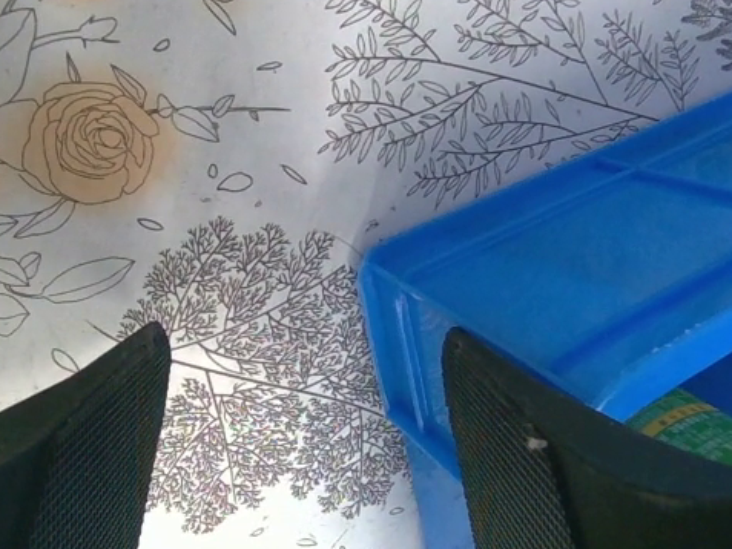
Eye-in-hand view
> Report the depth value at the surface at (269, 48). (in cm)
about 14.7 centimeters
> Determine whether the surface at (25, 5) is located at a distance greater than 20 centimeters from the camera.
no
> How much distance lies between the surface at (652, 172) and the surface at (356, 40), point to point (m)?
about 0.093 meters
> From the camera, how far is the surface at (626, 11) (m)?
about 0.199 meters
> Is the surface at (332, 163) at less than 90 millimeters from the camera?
no
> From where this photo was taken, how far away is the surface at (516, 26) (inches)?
about 7.1 inches
